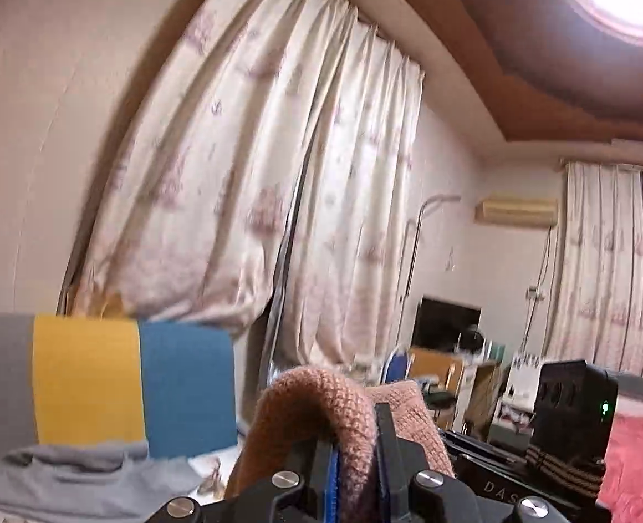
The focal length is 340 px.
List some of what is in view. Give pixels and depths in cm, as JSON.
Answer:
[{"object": "tricolour chair", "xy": [86, 378], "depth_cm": 81.1}, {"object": "curtains", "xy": [275, 201], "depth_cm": 143.3}]

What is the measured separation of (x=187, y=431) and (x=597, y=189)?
12.066 ft

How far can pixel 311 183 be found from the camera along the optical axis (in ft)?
5.033

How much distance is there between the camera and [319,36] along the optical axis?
1.460 meters

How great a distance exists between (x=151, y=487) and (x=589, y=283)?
3.392 meters

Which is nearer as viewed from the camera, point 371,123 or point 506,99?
point 371,123

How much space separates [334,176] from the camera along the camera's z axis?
5.303 feet

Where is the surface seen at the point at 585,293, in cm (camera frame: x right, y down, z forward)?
(236.5, 18.4, 240.1)

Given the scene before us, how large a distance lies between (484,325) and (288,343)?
2.278 meters

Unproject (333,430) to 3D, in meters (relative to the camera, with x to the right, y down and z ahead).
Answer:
(0.003, 0.051, 0.095)

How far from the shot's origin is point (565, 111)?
6.860 ft

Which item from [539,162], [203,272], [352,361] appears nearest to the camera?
[203,272]

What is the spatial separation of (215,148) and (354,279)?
1018 millimetres

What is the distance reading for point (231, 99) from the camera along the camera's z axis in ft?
4.127

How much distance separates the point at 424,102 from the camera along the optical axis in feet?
8.010

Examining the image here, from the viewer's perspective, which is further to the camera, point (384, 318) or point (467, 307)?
point (467, 307)

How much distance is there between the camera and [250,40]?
1.257 metres

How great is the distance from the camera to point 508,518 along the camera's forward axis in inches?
2.06
